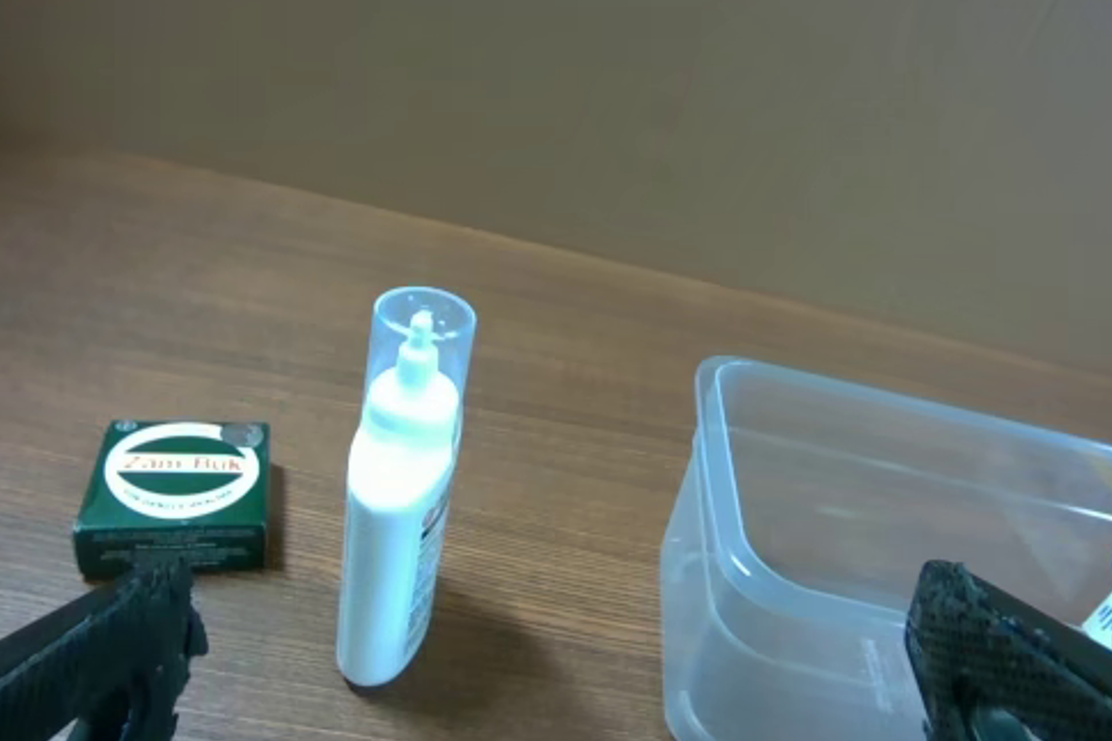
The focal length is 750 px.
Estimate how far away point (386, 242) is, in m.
0.563
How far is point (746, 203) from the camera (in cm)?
58.4
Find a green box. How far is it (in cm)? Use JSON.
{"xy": [175, 503], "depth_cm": 27.6}
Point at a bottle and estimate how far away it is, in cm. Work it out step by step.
Location: (404, 446)
Edge pixels: (348, 479), (447, 495)
Size in pixels = √((447 − 348)² + (495 − 479)²) = 100 px
Real size ≈ 2.9 cm
Depth = focal length × real size ÷ size in pixels = 750 × 2.9 ÷ 100 = 21.8 cm
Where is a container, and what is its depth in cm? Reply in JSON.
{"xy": [854, 480], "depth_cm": 32.8}
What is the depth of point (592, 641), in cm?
29.3
